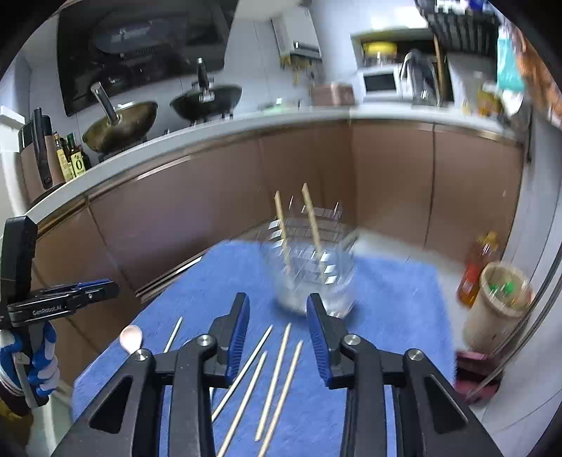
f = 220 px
Q: Measure the point at (376, 112) to the point at (327, 417), straight line.
a) 189.2 centimeters b) 111.9 centimeters
A: b
Q: How far into the scene is the point at (412, 105), counting from the camera?
a) 35.9 centimeters b) 98.7 centimeters c) 59.5 centimeters d) 163.7 centimeters
A: b
Q: Which of the point at (196, 70) and the point at (327, 417) is the camera farther from?
a) the point at (196, 70) b) the point at (327, 417)
A: a
